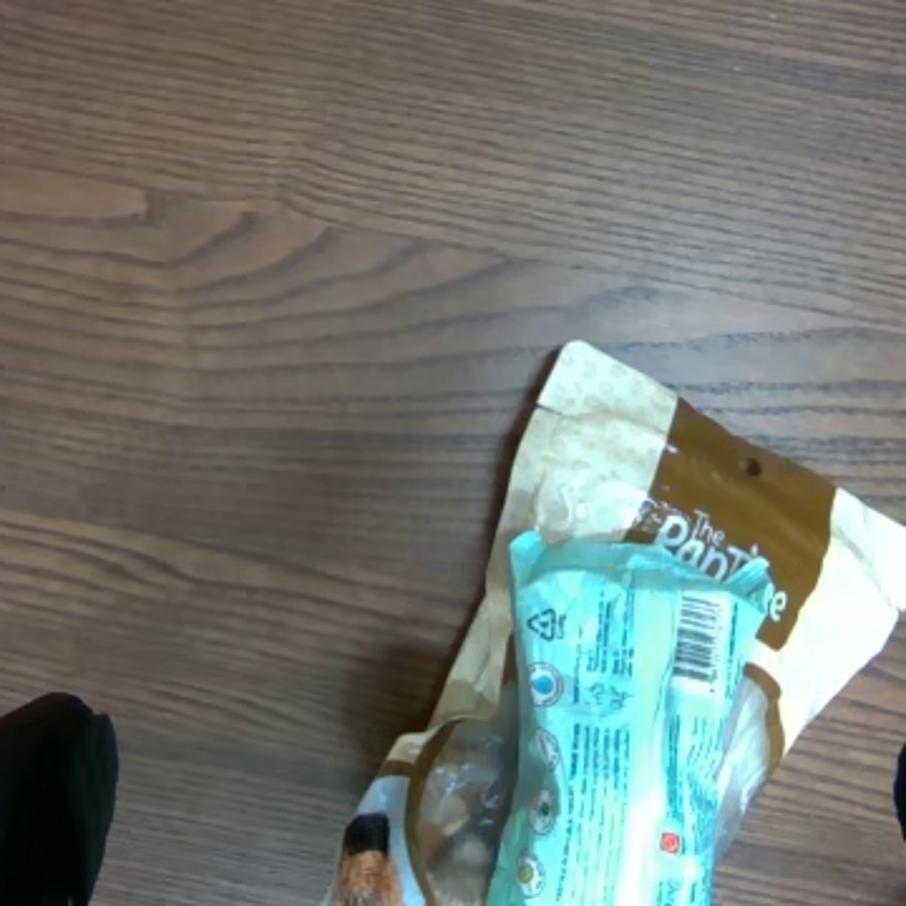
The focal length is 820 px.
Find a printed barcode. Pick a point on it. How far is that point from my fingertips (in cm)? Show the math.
Where the fingertips would meet: at (483, 744), depth: about 9.5 cm
Printed barcode: at (698, 655), depth: about 24.1 cm
Forward = object depth - fingertip depth = 24.1 - 9.5 = 14.6 cm
Right of the fingertips: about 6.2 cm
Down from the fingertips: about 2.5 cm
Total distance = sqrt(forward^2 + right^2 + down^2) = sqrt(14.6^2 + 6.2^2 + 2.5^2) = 16.1 cm
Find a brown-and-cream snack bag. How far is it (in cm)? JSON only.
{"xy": [630, 474], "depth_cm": 26.2}
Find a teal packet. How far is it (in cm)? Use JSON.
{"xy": [635, 630], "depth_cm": 24.3}
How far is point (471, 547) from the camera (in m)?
0.297
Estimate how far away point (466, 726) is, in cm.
28.0
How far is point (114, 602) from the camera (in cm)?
29.8
